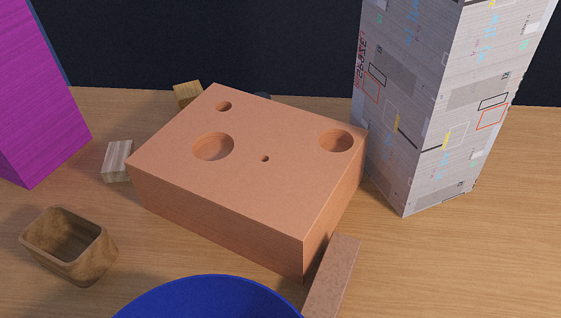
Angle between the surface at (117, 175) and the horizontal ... 90 degrees
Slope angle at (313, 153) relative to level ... 0 degrees
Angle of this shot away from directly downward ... 45 degrees
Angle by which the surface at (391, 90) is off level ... 90 degrees
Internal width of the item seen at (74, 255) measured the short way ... 4.1 centimetres
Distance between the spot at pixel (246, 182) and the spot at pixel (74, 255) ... 18.6 centimetres
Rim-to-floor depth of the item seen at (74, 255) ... 3.6 centimetres
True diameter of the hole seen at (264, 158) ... 0.8 centimetres
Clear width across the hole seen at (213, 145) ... 4.1 centimetres
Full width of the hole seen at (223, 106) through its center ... 1.9 centimetres
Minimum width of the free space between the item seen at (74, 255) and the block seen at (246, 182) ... 4.9 centimetres
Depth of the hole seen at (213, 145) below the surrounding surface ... 1.2 centimetres
